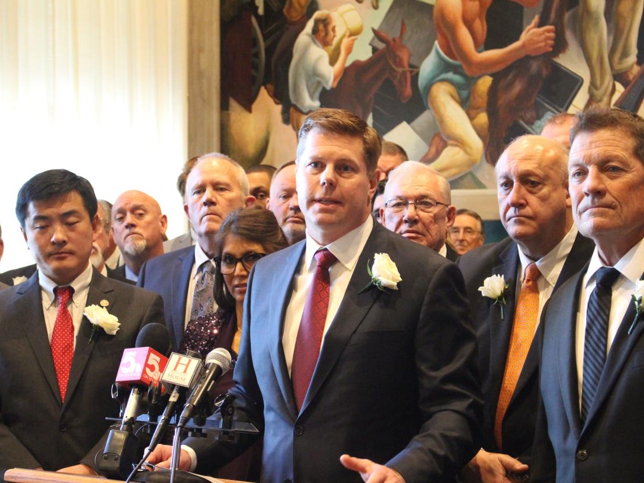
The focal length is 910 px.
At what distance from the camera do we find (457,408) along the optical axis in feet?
9.33

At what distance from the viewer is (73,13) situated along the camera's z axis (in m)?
8.56

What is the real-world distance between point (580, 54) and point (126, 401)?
6867 millimetres

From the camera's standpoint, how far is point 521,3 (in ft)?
28.1

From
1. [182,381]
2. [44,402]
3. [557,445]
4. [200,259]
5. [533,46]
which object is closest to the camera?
[182,381]

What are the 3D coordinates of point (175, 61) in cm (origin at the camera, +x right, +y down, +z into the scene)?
(-144, -177, 895)

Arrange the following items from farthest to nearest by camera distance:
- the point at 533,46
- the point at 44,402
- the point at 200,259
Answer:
the point at 533,46, the point at 200,259, the point at 44,402

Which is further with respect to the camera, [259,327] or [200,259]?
[200,259]

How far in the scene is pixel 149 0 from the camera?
29.1 feet

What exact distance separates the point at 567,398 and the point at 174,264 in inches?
100

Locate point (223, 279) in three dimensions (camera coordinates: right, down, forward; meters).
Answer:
(-0.45, 0.18, 4.18)

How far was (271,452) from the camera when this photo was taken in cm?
301

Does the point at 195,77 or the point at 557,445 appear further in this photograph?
the point at 195,77

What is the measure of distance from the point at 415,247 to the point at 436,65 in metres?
5.94

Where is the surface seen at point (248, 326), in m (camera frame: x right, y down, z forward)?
(-0.27, 0.31, 3.32)

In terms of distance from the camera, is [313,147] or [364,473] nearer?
[364,473]

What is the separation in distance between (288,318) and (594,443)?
1084 millimetres

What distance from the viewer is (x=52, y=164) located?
8371 millimetres

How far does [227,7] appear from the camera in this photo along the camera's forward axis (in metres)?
9.04

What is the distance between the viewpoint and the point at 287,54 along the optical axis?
9.08m

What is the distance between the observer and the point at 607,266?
3.08 meters

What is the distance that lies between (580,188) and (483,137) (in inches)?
222

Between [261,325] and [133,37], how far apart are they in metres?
6.30
